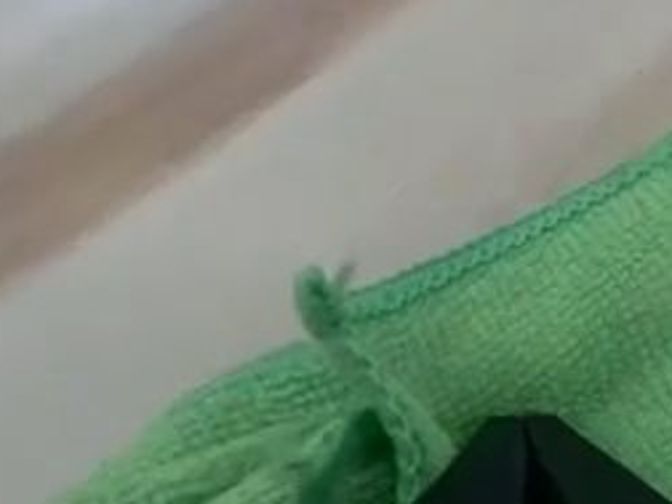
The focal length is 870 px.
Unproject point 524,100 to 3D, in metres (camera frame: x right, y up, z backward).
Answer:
(0.029, 0.023, -0.132)

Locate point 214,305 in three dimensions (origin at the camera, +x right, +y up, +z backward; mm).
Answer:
(-15, -7, -115)

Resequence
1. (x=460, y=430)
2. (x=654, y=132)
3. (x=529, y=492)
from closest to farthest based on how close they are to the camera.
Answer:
(x=529, y=492)
(x=460, y=430)
(x=654, y=132)

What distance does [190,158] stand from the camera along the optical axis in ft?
0.43

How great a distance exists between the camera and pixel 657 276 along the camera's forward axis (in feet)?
0.36

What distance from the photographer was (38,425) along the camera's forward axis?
0.353 ft

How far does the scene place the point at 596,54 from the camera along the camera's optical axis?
13.6 cm

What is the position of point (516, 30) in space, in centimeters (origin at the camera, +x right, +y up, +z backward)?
(2.9, 3.6, -14.0)

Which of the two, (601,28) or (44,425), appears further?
(601,28)

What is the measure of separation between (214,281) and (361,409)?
2.8 cm

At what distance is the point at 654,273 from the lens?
0.362 ft

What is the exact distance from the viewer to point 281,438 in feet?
0.34

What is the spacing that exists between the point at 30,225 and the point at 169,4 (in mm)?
47

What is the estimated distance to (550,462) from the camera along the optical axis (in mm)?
87

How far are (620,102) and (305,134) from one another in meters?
0.05

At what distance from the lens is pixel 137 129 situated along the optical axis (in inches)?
5.26

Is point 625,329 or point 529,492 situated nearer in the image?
point 529,492

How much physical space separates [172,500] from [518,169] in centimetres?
6.5

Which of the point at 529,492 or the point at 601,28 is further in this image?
the point at 601,28

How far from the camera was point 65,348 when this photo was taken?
11.3 centimetres

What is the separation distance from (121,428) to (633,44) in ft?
0.32

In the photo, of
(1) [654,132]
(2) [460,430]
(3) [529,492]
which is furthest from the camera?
(1) [654,132]

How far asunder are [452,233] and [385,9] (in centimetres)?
4.6
